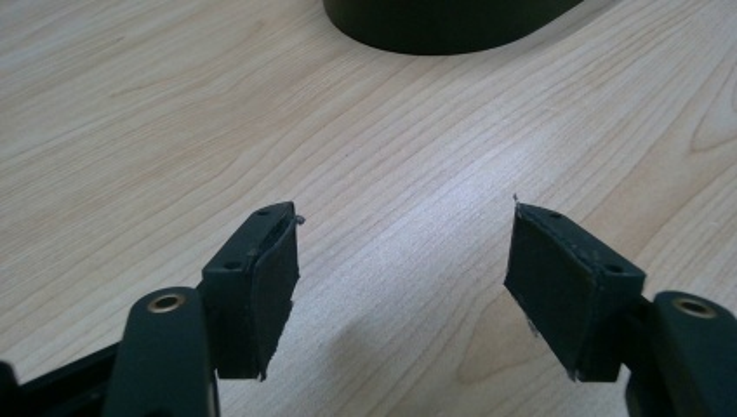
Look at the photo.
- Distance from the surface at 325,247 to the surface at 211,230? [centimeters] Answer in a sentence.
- Measured point to point, the surface at 211,230 and the surface at 325,247 are 5.0 centimeters apart.
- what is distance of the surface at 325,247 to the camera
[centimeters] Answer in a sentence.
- The range from the camera to the surface at 325,247 is 14.3 centimeters.
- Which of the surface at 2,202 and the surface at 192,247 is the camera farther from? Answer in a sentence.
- Between the surface at 2,202 and the surface at 192,247, the one lying at greater depth is the surface at 2,202.
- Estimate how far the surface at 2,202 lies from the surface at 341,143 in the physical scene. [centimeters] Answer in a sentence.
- The actual distance between the surface at 341,143 and the surface at 2,202 is close to 16.1 centimeters.
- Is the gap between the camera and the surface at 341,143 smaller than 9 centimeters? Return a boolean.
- false
